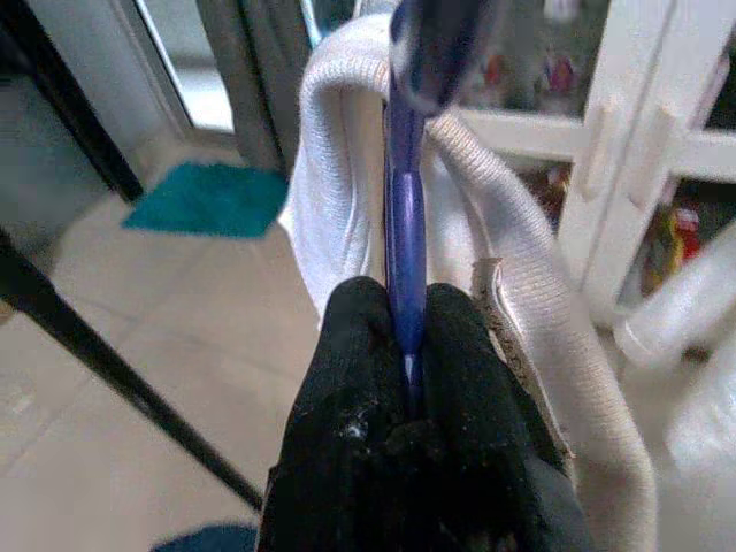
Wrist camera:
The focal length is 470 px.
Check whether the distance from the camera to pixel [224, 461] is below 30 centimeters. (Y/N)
N
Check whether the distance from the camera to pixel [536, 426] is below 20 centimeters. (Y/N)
Y
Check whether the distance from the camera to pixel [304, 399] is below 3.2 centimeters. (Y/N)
N
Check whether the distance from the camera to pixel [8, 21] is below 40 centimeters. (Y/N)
N
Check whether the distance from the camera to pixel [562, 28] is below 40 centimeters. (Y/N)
N
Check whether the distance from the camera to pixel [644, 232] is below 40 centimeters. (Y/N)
N
